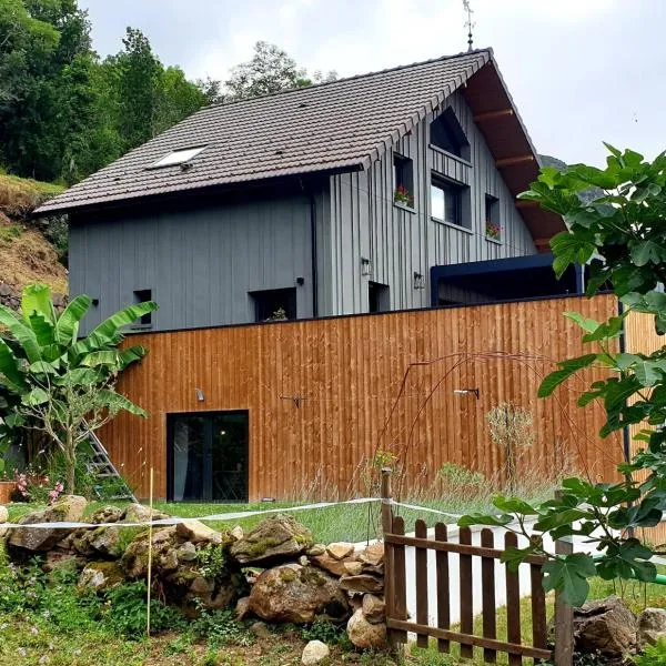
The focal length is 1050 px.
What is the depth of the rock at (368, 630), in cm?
705.5
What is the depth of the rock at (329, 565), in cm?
740.6
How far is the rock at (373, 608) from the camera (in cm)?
710.2
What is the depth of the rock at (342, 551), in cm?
746.1
